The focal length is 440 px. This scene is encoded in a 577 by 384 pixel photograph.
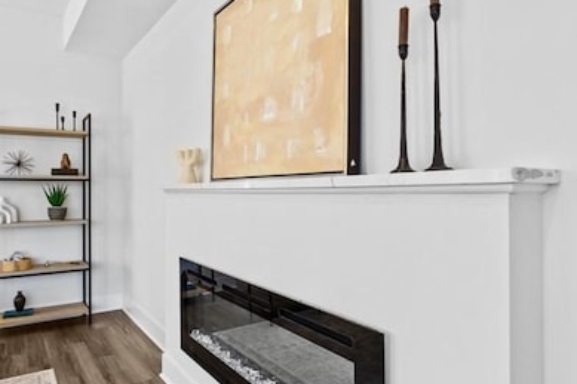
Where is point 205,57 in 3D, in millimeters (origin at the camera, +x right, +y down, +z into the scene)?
(-505, -824, 2671)

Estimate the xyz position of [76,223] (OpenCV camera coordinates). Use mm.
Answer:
(-1902, 277, 3960)

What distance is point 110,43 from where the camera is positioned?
12.7 feet

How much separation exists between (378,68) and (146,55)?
9.21ft

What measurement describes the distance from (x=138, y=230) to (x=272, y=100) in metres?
2.47

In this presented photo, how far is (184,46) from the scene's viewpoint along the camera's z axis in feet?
9.72

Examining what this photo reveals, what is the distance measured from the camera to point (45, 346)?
3.30 meters

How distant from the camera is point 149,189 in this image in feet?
12.0

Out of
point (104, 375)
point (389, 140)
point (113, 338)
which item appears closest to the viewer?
point (389, 140)

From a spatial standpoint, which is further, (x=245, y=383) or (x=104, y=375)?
(x=104, y=375)

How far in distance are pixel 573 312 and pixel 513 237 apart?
0.20 meters

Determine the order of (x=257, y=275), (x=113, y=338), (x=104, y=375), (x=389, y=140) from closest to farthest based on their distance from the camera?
(x=389, y=140) < (x=257, y=275) < (x=104, y=375) < (x=113, y=338)

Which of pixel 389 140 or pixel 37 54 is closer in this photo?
pixel 389 140

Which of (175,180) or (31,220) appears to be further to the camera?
(31,220)

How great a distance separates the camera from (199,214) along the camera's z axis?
236cm

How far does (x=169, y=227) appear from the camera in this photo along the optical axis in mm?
2720

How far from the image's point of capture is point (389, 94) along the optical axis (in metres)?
1.39

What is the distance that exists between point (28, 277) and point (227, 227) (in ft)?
9.25

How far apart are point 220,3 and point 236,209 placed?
49.1 inches

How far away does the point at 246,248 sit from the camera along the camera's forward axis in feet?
6.37

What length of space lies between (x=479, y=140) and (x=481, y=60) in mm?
206

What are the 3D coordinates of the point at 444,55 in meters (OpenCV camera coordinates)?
(0.44, -0.38, 1.22)

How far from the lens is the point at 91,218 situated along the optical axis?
13.4 ft
